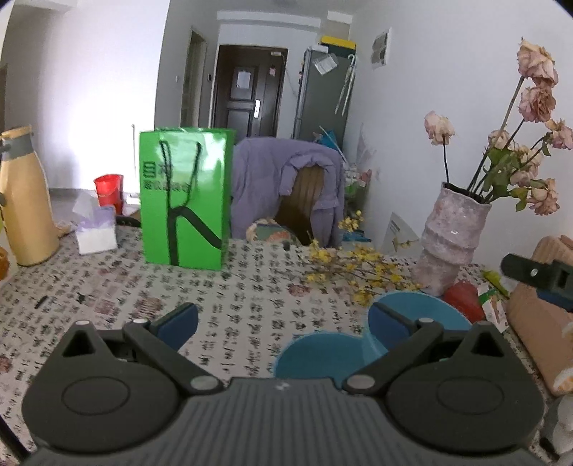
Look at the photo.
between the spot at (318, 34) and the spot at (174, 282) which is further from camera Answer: spot at (318, 34)
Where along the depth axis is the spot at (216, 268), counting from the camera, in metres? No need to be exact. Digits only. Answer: 0.6
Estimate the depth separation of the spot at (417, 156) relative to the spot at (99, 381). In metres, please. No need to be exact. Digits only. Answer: 1.3
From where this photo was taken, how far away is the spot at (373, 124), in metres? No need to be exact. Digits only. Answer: 2.1
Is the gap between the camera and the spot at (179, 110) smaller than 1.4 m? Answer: nope
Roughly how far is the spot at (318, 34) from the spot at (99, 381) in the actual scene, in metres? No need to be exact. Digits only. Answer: 5.3
